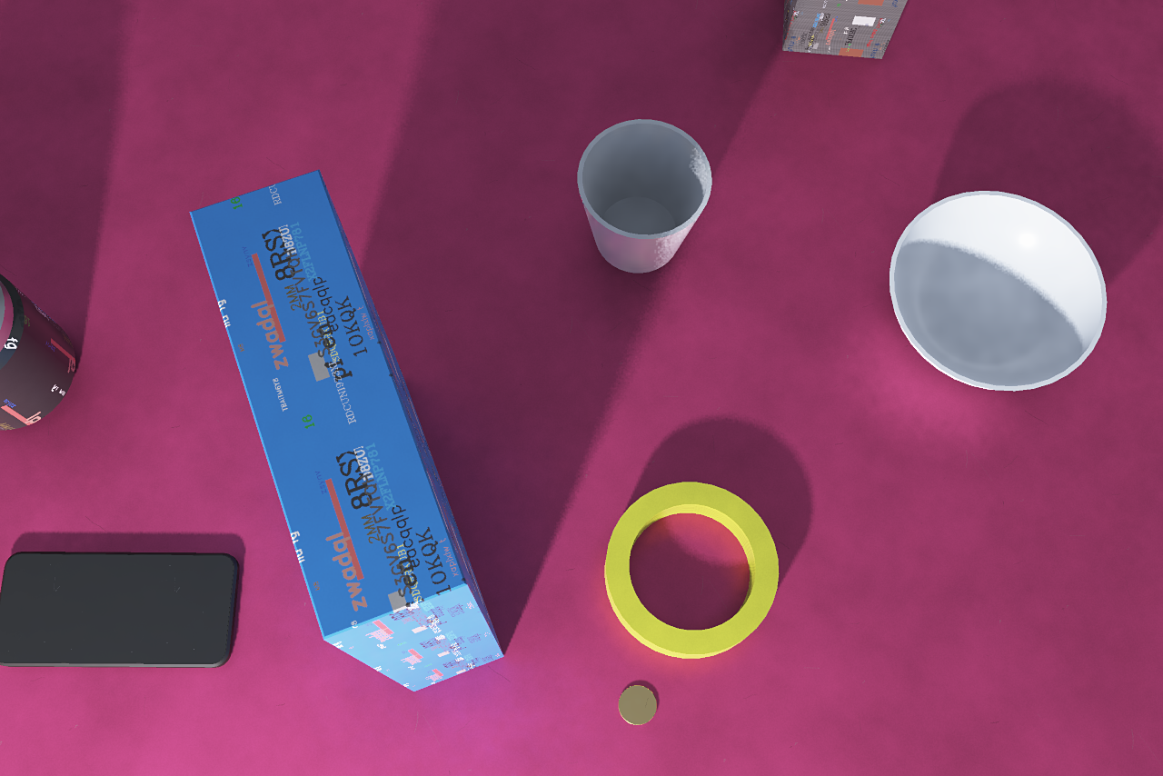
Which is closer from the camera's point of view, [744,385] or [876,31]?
[744,385]

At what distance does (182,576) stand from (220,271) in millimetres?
295

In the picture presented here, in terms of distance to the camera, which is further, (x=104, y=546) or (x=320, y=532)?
(x=104, y=546)

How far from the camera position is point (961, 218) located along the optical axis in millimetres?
778

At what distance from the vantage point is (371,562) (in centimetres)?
45.0

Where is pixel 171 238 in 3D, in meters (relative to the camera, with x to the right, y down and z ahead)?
(-0.277, -0.101, 0.795)

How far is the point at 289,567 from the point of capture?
2.380 ft

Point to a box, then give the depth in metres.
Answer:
(342, 437), 0.466 metres

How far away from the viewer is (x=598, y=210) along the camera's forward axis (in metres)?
0.785

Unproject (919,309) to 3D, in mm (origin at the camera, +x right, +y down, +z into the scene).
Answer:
(223, -52, 777)

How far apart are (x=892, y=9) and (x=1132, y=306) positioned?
25.6 centimetres

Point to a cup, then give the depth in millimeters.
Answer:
[642,192], 799 millimeters

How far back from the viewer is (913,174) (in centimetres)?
81.7

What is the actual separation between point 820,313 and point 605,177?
169 millimetres

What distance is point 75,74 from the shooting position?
0.834 m

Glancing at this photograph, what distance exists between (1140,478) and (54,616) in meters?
0.679

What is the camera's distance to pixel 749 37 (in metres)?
0.851

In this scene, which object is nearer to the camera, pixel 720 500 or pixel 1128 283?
pixel 720 500

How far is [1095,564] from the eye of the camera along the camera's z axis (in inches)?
28.81
